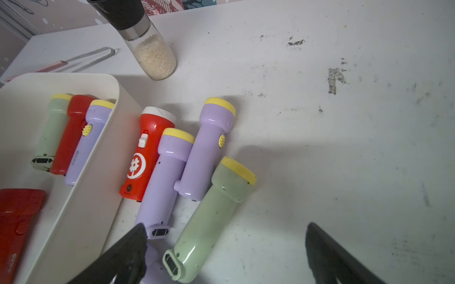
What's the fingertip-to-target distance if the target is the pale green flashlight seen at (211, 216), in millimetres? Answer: 70mm
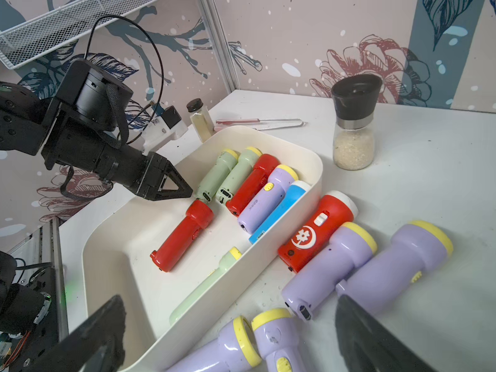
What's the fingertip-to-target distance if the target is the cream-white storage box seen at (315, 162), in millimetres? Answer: 260mm
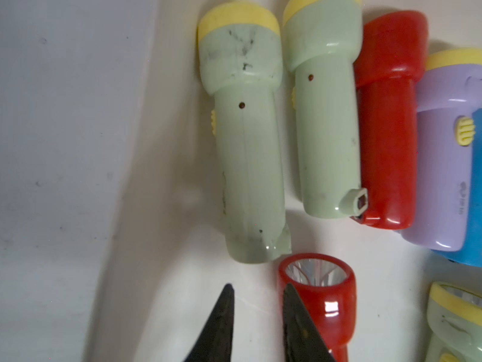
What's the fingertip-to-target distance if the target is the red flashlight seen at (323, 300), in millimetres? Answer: 36mm
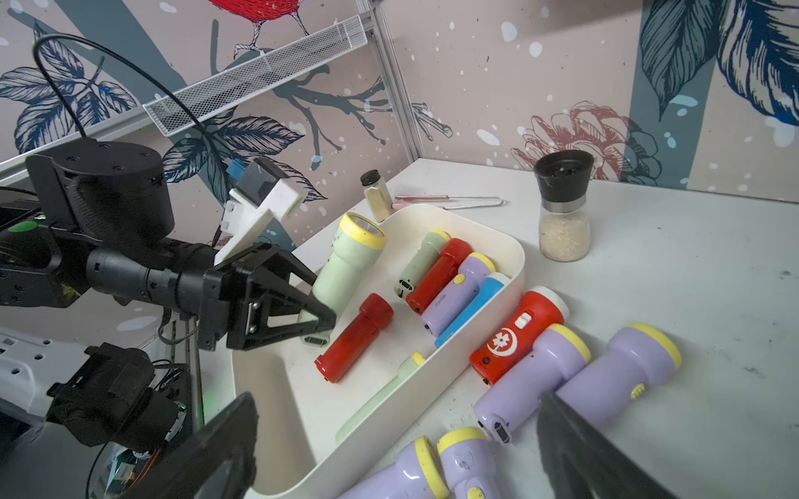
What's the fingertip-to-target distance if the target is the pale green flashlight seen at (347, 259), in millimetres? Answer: 162mm
